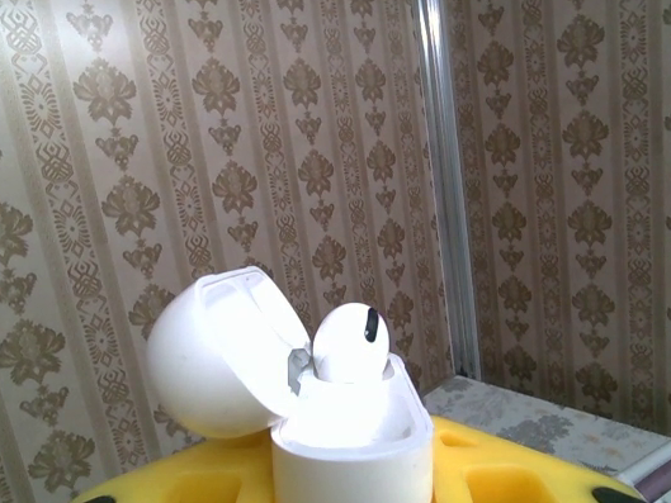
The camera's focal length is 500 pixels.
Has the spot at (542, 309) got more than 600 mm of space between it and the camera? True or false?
True
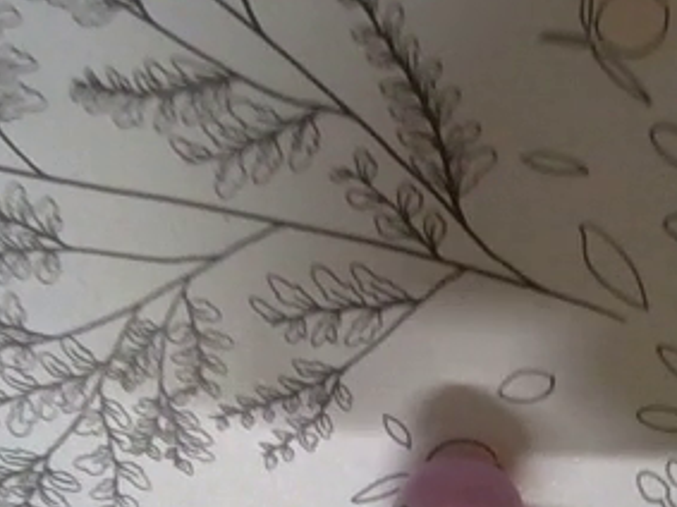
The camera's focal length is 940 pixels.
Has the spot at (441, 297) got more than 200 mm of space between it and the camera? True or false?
False
